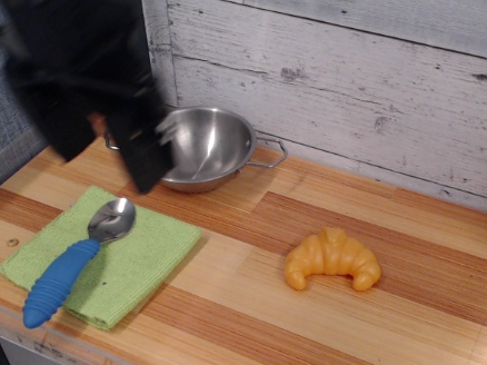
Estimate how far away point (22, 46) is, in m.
0.303
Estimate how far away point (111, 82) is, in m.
0.276
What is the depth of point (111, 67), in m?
0.282
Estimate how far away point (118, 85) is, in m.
0.274
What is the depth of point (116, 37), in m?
0.294
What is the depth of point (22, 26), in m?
0.276
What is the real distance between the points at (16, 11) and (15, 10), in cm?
0.1
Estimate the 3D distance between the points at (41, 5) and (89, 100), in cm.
5.2
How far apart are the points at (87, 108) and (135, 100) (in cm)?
3.8
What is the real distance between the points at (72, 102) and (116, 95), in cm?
2.8
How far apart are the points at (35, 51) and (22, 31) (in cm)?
0.9
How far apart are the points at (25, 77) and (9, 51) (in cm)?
1.3
